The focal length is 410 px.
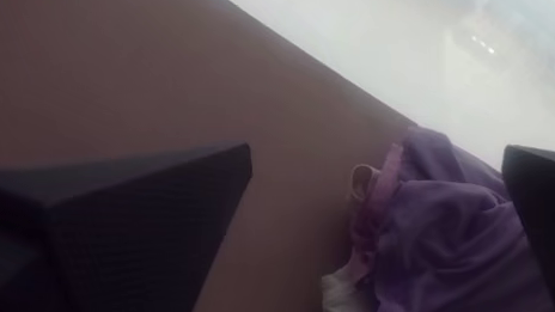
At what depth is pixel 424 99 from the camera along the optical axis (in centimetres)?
59.2

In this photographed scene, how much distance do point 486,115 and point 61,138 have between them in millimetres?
644

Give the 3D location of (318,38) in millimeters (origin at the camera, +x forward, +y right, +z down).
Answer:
(589, 60, -173)

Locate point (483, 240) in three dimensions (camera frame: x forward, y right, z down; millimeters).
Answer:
(350, 186, 89)

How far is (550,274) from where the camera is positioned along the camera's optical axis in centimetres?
7.6

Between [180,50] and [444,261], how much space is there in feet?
1.31

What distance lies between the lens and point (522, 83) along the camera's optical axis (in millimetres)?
567

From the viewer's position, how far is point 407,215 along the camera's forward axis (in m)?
0.36

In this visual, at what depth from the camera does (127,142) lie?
0.46m

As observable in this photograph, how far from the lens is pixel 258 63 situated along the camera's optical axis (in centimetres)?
54.3

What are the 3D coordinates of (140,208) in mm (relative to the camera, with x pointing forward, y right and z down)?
(71, -25, 10)

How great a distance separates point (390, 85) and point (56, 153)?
1.539 feet

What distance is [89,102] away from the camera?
1.530 feet

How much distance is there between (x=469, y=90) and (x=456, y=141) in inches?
4.31

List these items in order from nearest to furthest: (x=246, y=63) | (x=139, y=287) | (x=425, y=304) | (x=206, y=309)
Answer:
(x=139, y=287) → (x=425, y=304) → (x=206, y=309) → (x=246, y=63)

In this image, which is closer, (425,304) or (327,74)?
(425,304)

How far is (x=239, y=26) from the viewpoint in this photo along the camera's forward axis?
557mm

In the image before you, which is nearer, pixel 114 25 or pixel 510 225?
pixel 510 225

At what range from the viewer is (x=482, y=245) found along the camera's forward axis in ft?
1.15

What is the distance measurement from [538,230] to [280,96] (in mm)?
466

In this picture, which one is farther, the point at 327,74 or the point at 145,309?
the point at 327,74

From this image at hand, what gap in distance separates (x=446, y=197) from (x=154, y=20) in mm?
427

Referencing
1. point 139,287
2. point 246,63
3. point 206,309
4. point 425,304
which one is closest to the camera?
point 139,287
